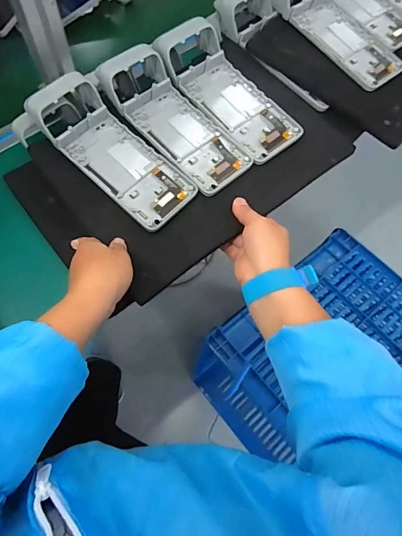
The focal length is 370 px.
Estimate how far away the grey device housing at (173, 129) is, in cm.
46.7
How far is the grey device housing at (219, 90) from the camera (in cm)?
48.7
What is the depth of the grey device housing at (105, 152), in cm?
44.0
